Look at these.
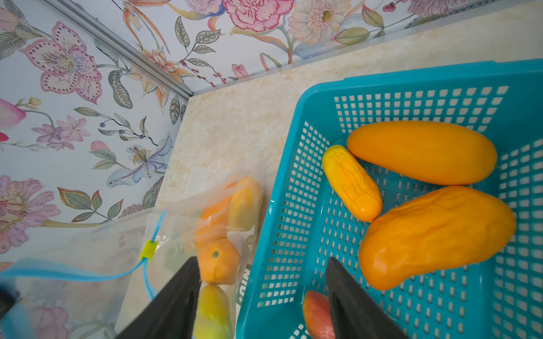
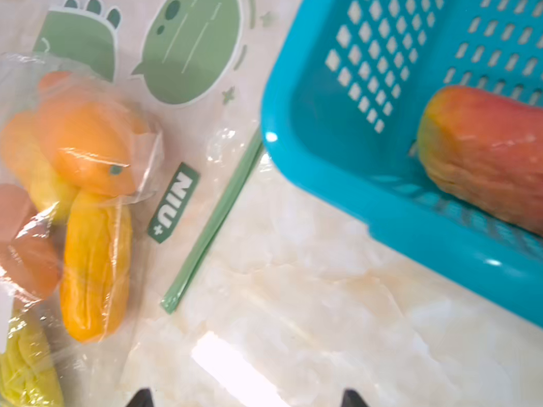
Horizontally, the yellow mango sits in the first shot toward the right.
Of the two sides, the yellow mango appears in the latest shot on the left.
